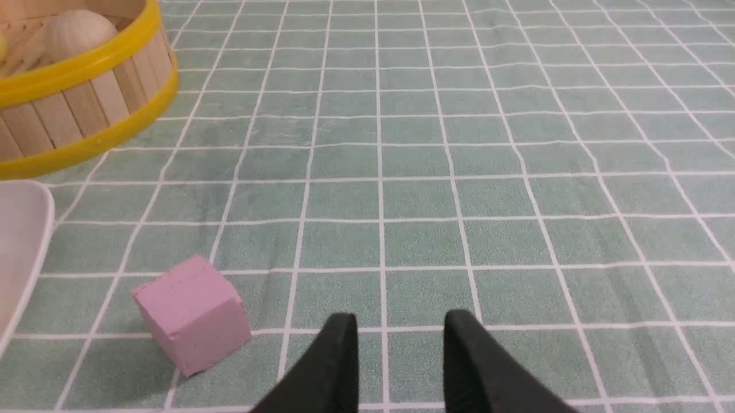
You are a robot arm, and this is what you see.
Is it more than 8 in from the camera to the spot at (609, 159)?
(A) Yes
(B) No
A
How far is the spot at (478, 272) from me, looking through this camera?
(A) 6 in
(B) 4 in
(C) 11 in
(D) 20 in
C
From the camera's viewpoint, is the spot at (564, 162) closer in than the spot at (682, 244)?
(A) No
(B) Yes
A
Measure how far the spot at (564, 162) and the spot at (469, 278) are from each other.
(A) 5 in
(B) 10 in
A
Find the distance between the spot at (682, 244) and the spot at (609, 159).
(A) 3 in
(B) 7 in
A
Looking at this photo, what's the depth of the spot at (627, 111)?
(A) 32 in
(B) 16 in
B
